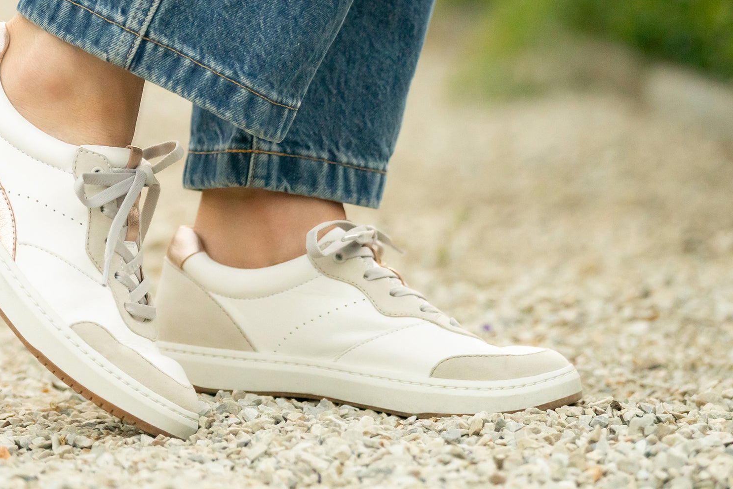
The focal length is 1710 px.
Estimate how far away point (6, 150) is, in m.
1.06
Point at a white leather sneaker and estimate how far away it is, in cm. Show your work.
Location: (341, 334)
Opposite edges: (160, 292), (581, 387)
Apparent size = √((581 - 160)² + (387 - 292)²) = 432 px
Real size ≈ 28.5 cm
Depth = focal length · real size / apparent size = 1710 · 28.5 / 432 = 112.8 cm
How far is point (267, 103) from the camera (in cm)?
101.4
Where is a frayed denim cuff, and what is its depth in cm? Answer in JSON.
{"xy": [155, 61], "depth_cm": 101.8}
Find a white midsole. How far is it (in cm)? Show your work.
Location: (363, 383)
Opposite edges: (161, 350), (579, 392)
Apparent size = √((579 - 161)² + (392 - 350)²) = 420 px
Real size ≈ 27.3 cm
Depth = focal length · real size / apparent size = 1710 · 27.3 / 420 = 111.2 cm
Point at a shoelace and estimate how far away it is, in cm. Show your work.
Location: (120, 218)
Opposite edges: (128, 311), (143, 149)
Apparent size = √((143 - 128)² + (311 - 149)²) = 163 px
Real size ≈ 10.1 cm
Depth = focal length · real size / apparent size = 1710 · 10.1 / 163 = 106.0 cm
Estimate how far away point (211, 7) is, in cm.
101.0
